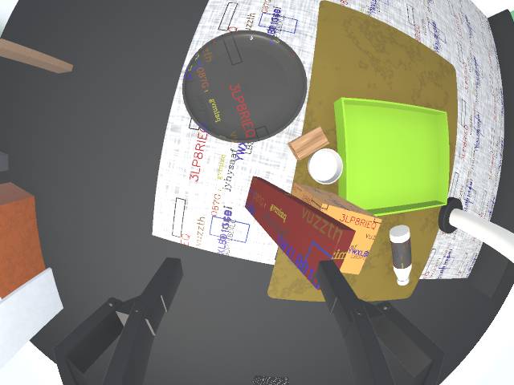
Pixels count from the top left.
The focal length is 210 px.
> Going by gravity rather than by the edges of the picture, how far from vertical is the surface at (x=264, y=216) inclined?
around 19 degrees
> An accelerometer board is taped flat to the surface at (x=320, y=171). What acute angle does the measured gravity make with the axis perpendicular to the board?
around 0 degrees
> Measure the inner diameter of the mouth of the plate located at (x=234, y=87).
around 19.9 cm
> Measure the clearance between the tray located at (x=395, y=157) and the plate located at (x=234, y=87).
around 5.3 cm
